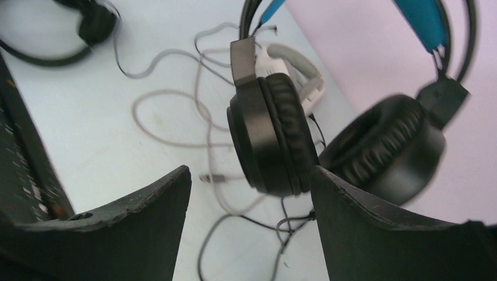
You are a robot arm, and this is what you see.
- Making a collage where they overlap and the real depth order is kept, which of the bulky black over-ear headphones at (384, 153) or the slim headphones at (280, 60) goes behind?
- The slim headphones
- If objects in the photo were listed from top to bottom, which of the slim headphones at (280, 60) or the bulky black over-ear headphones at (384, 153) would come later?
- The bulky black over-ear headphones
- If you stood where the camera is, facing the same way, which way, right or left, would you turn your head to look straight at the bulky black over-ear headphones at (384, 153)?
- Right
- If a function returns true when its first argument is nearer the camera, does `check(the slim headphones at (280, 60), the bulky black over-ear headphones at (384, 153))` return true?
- No
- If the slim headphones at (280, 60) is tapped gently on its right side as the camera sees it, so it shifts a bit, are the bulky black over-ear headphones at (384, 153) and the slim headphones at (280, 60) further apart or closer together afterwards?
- Further apart
